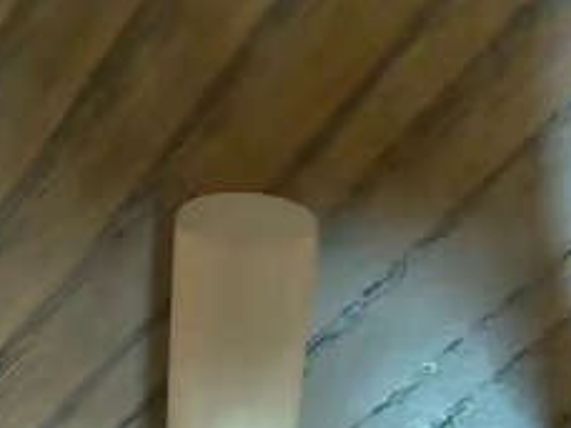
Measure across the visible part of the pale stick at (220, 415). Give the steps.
Physical size ≈ 1.4 cm
Edge pixels: (168, 413), (296, 420)
Size in pixels = √((296 − 168)² + (420 − 413)²) = 128 px
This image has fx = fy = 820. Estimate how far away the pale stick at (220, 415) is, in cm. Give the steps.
Distance from the camera = focal length × physical size / size in pixels = 820 × 1.4 / 128 = 9.0 cm
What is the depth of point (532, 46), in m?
0.084
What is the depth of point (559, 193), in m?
0.090
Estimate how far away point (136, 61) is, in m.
0.088
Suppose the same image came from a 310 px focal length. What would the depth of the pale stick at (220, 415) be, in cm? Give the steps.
Distance from the camera = focal length × physical size / size in pixels = 310 × 1.4 / 128 = 3.4 cm
